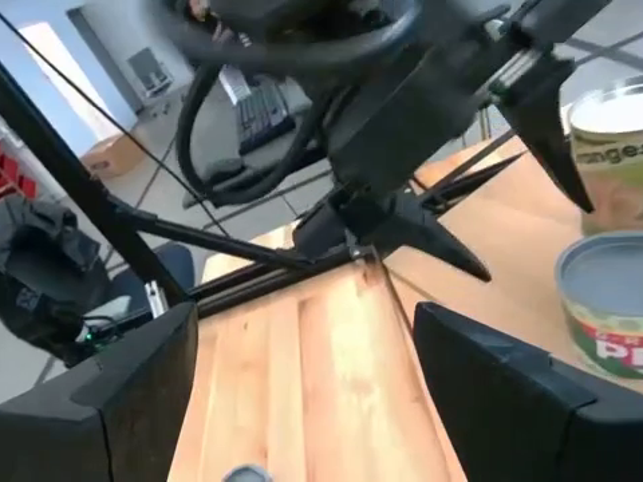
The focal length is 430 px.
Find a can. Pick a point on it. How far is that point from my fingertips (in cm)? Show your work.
Where the fingertips would meet: at (311, 318), depth ≈ 10.9 cm
Can: at (627, 272), depth ≈ 23.6 cm
Forward = object depth − fingertip depth = 23.6 − 10.9 = 12.7 cm
Right of the fingertips ≈ 18.8 cm
Down from the fingertips ≈ -0.3 cm
Straight-line distance = √(forward² + right² + down²) = √(12.7² + 18.8² + (-0.3)²) = 22.7 cm
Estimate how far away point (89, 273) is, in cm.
180.4
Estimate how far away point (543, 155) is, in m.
0.215
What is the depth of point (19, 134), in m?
0.554
